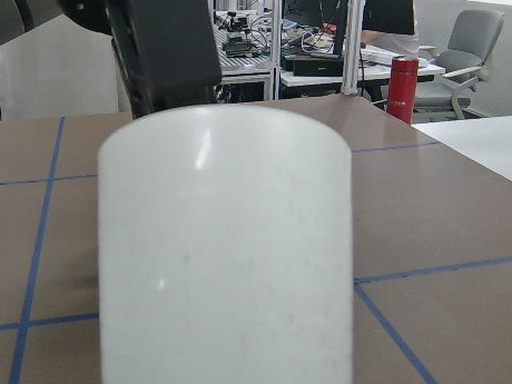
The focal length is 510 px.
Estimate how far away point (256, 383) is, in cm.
16.0
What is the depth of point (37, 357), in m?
0.54
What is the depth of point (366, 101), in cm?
137.2
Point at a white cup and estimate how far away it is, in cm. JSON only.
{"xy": [225, 253], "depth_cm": 16.7}
